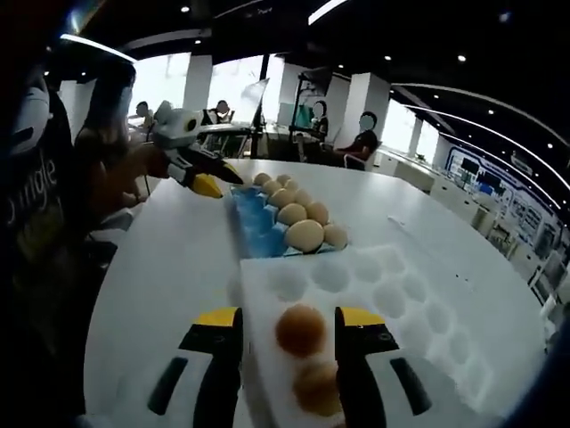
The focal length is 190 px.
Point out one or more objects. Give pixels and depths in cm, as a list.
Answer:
- white foam tray (401, 303): 16.8 cm
- blue tray (254, 226): 26.1 cm
- brown egg (299, 329): 12.0 cm

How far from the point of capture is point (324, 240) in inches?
9.81

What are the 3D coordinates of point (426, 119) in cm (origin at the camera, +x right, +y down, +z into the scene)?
(518.3, -380.1, 486.9)

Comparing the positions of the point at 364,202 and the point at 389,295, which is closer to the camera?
the point at 389,295

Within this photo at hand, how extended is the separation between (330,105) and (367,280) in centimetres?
525.0

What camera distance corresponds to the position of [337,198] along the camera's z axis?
0.493 meters

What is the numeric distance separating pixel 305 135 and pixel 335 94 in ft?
10.432

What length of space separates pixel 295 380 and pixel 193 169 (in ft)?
0.938

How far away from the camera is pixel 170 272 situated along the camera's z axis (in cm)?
19.5

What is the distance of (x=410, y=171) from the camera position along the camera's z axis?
2.698 m

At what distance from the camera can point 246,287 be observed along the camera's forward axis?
16.8 cm

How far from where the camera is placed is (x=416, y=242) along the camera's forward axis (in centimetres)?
35.9

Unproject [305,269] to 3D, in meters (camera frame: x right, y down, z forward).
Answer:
(0.019, 0.053, 0.199)

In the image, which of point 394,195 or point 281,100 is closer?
point 394,195

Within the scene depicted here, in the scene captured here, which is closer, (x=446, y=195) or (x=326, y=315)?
(x=326, y=315)

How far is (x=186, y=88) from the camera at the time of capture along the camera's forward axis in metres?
3.216

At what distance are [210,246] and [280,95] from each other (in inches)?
192.36

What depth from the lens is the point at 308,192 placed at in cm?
49.3
